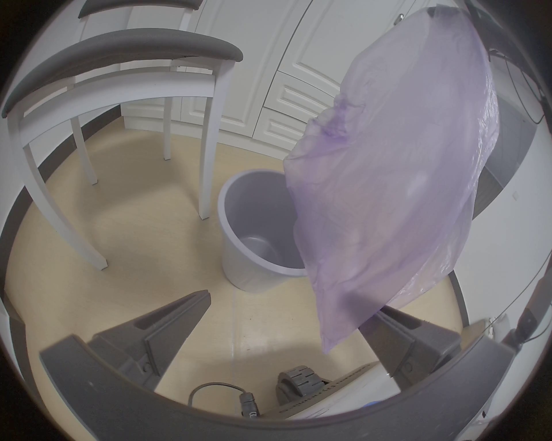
Please tell me the depth of the spot at (269, 130) as seen from the camera. (in centimeters)
70.9cm.
How far does the spot at (308, 336) sit from the spot at (198, 146)? (in centimeters)
91.6cm.
Does the spot at (308, 336) or the spot at (198, 146) sit farther from the camera?
The spot at (198, 146).
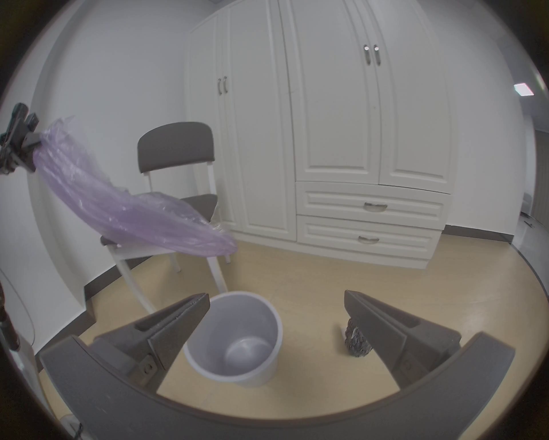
Please tell me the depth of the spot at (342, 334) as seen from the camera. (in centimeters)
42.1cm.
How far does the spot at (238, 172) sit from the spot at (223, 270)? (in centimeters)
58.5cm.
Does the spot at (294, 338) or the spot at (170, 190) sit farther from the camera?
The spot at (170, 190).
